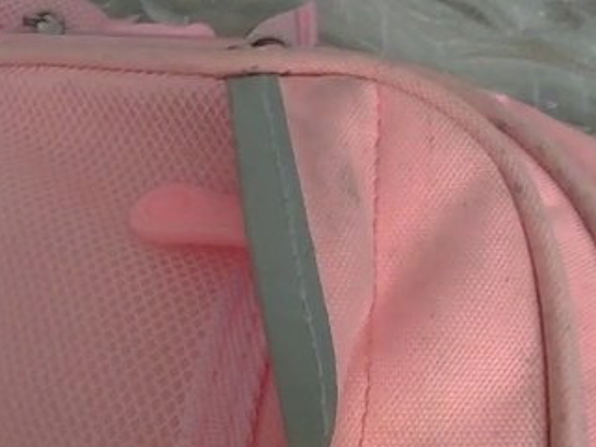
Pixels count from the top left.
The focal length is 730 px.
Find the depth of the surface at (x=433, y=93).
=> 14.9cm.
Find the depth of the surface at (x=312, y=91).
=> 14.3cm.
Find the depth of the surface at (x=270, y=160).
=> 11.5cm.
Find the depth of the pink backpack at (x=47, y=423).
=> 13.2cm.
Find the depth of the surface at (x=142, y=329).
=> 13.3cm.
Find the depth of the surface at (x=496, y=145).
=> 14.7cm.
